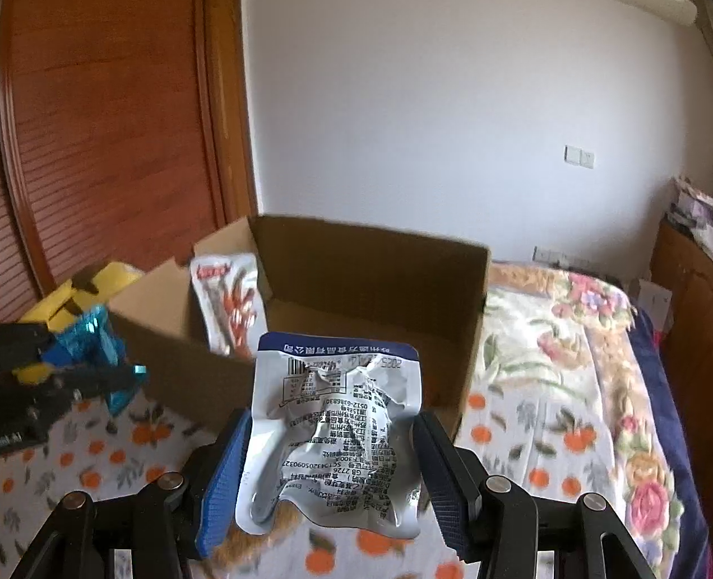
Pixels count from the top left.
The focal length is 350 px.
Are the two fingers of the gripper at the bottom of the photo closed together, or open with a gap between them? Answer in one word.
Open
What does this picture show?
A black two-fingered gripper has a silver packet between its fingers in front of a big brown box on floral fabric, in a room with a white wall and a reddish-brown door.
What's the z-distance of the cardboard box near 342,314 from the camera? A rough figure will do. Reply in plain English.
It's roughly 445 millimeters from the lens.
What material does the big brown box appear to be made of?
It appears to be made of cardboard.
